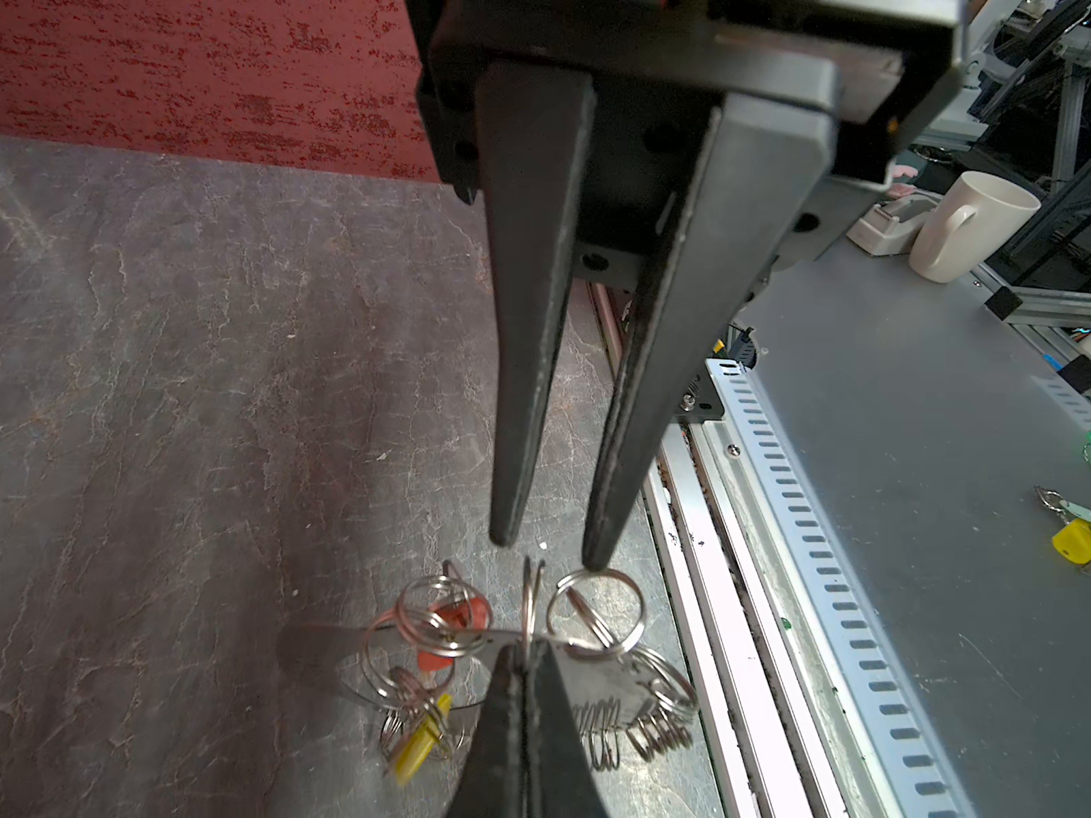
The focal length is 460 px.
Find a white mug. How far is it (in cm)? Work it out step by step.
Pixel: (982, 211)
Endpoints: (941, 202), (994, 251)
Size in pixels = √((994 − 941)² + (251 − 202)²) = 72 px
Physical size ≈ 8.3 cm
Distance = focal length × physical size / size in pixels = 460 × 8.3 / 72 = 53.0 cm
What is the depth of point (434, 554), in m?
0.28
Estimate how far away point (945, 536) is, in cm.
34.6
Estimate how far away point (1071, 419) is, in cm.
45.4
